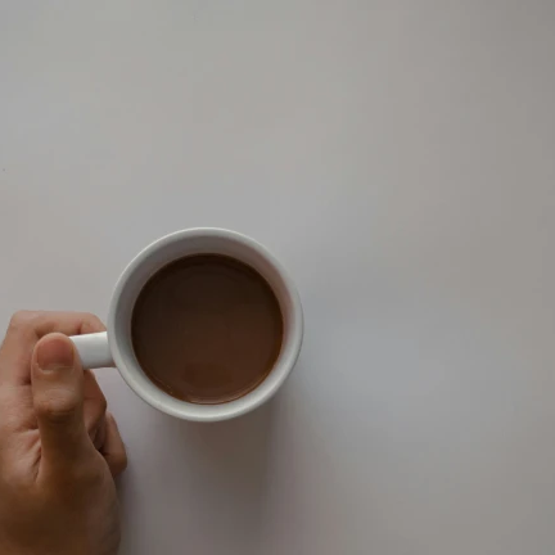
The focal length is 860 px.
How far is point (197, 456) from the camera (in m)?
0.44
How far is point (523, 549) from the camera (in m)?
0.45
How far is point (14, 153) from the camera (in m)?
0.44
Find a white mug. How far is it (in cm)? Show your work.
Pixel: (131, 289)
Opposite edges: (80, 353), (296, 292)
Apparent span = √((296 − 80)² + (353 − 292)²) = 224 px
True span ≈ 9.8 cm
Depth = focal length × true span / apparent span = 860 × 9.8 / 224 = 37.6 cm
